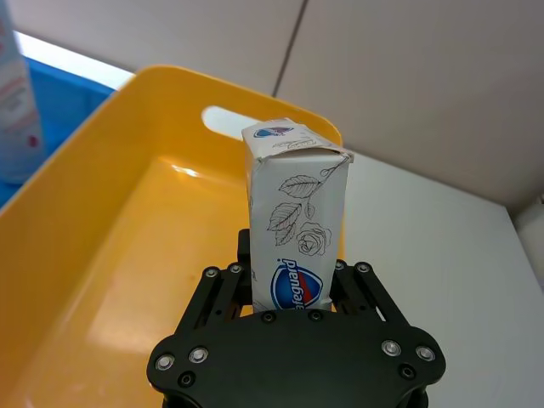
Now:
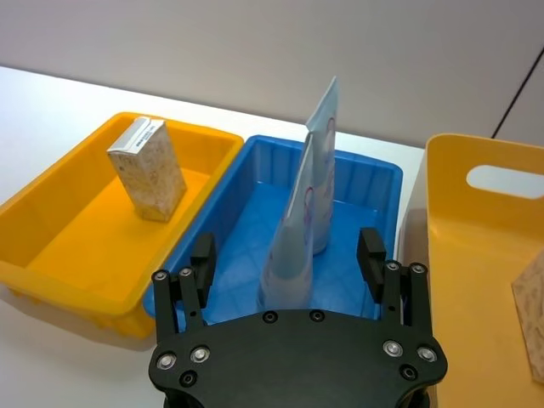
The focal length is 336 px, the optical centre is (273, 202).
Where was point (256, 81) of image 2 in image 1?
out of view
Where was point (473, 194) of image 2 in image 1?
[213, 137]
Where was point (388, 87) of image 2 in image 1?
[173, 27]
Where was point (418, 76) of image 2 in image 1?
[199, 19]
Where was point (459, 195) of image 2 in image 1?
[200, 138]
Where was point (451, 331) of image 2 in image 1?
[148, 264]
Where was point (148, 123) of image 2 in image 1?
out of view
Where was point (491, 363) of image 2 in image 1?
[174, 293]
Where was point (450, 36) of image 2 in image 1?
out of view
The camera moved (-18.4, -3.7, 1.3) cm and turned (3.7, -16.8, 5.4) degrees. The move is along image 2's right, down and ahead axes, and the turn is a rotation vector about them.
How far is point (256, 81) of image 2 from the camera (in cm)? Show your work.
Same point in image 1: out of view, so can't triangulate
Depth by eye ~ 52.8 cm
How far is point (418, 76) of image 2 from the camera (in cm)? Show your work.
Same point in image 1: (199, 19)
Lens distortion: small
Without the rotation = (199, 19) rotated by (-3.7, 16.8, -5.4) degrees = (284, 53)
Shift in x = 284 - 418 = -134 px
Pixels from centre = 284 - 273 = 11 px
Depth = (focal length * move right - pixels from centre * move ahead) / shift = (336 * (-18.4) - 11 * 1.3) / (-134) = (-6182.4 - 14.3) / (-134) = -6196.7 / (-134) = 46.2 cm
